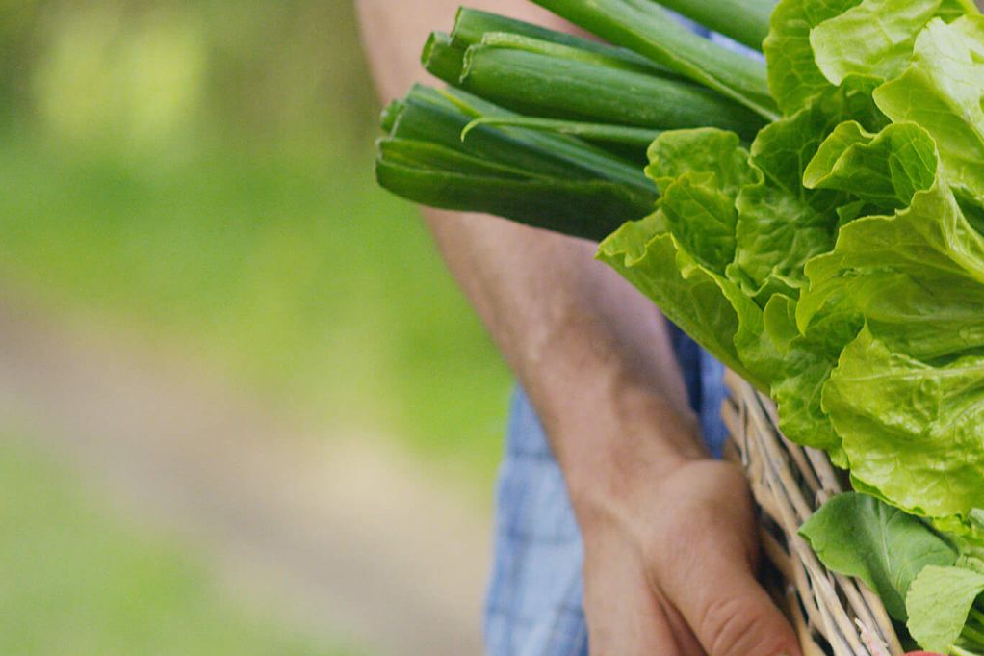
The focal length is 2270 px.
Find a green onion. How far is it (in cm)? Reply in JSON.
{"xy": [594, 90], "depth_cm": 68.3}
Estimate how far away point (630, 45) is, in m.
0.691
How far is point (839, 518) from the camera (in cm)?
62.4
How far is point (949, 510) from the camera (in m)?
0.640
